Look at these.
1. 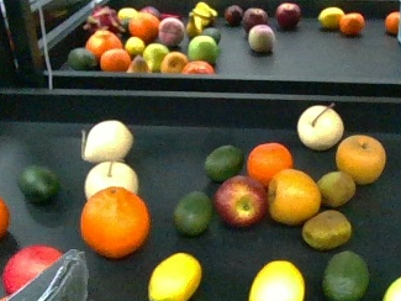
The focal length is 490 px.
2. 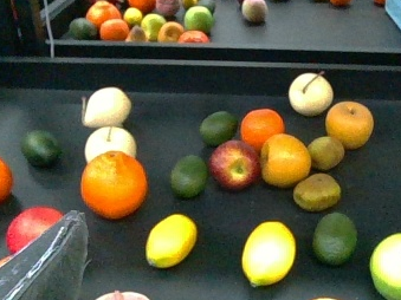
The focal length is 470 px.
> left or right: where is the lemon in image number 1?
Right
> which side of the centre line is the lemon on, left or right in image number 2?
Right
